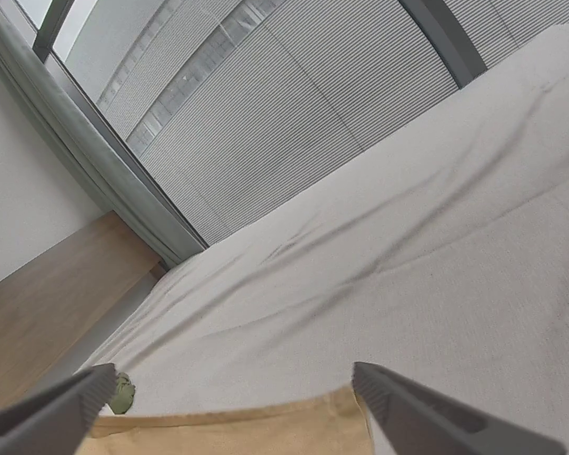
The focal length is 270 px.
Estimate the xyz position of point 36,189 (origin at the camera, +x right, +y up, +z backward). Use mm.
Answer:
(-1255, 203, -1030)

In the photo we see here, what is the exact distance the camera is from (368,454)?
0.503 ft

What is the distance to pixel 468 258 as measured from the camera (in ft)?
0.82

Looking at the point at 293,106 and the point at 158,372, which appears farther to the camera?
the point at 293,106

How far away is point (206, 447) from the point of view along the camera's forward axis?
9.09 inches

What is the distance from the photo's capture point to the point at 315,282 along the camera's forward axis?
40.3 cm

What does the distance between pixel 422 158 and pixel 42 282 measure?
4.438ft

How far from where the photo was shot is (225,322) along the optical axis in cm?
47.2

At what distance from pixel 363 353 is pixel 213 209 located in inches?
47.17

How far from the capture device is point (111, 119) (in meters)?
1.25

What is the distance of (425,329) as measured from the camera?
21.8 cm

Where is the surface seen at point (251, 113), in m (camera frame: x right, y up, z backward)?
(-0.129, 0.487, -1.107)

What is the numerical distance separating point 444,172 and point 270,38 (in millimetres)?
898

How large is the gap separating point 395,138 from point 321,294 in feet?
1.97

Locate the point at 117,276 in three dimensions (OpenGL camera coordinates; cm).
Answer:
(-79.2, -24.1, -113.5)

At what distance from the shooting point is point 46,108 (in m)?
1.03

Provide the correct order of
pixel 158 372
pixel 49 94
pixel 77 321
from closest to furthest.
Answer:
1. pixel 158 372
2. pixel 77 321
3. pixel 49 94

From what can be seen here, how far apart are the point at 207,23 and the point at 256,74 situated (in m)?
0.32

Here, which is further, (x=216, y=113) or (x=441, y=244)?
(x=216, y=113)

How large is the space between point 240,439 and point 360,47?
45.89 inches

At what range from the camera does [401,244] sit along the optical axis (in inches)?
13.46

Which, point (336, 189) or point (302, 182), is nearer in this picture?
point (336, 189)

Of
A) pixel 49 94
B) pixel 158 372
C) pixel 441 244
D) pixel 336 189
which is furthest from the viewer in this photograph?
pixel 49 94
